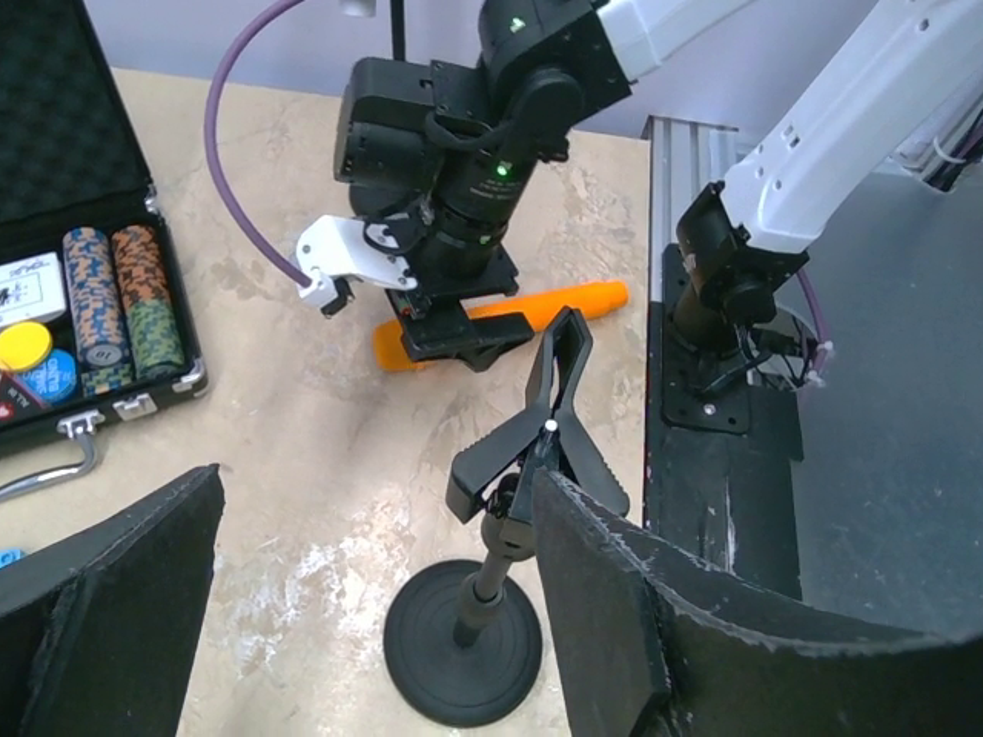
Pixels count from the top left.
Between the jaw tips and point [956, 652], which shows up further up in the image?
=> The jaw tips
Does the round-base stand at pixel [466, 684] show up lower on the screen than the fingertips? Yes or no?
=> Yes
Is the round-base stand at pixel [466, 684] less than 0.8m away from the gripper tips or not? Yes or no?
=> Yes
